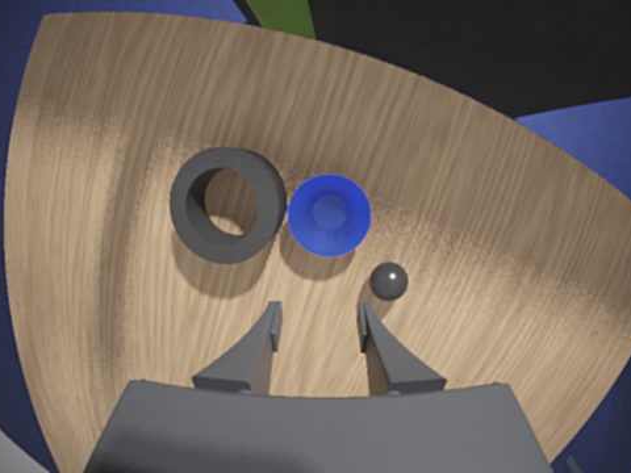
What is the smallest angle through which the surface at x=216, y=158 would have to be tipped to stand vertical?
90 deg
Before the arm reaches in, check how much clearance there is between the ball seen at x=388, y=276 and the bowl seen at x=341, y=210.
33 millimeters
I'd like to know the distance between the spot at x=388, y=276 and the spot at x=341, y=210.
84 millimeters
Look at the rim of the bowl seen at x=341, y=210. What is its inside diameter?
80 millimeters
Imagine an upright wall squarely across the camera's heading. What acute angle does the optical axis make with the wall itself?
14 deg
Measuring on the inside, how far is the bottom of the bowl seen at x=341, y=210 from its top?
27 millimeters
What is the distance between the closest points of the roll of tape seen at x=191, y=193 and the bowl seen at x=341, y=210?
5 millimeters
